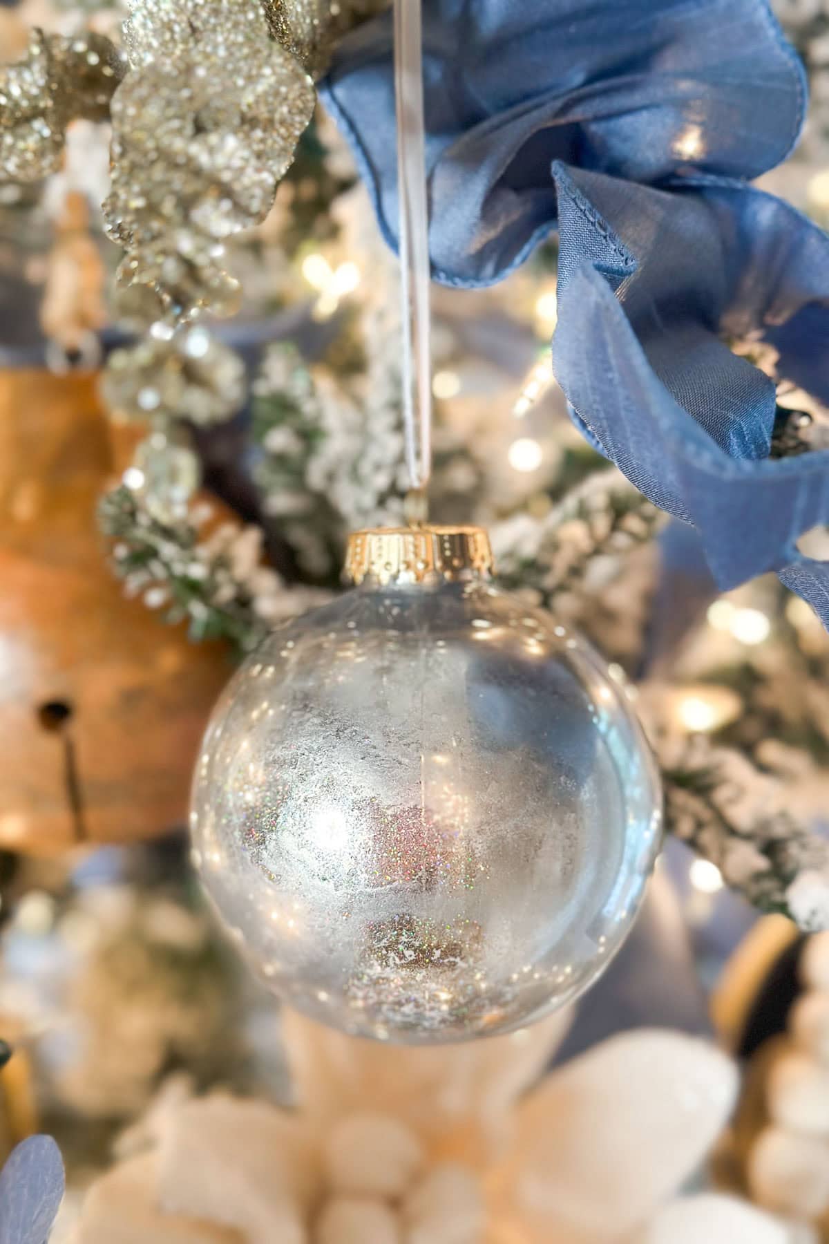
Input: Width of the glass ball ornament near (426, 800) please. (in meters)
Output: Around 0.083m
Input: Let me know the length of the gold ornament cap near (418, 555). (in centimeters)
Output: Around 2.5cm
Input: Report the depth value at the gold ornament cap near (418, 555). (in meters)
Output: Around 0.254m
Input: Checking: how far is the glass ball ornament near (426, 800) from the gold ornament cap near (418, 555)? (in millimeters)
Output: Around 45mm
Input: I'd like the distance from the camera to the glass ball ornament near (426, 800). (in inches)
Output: Around 9.2in
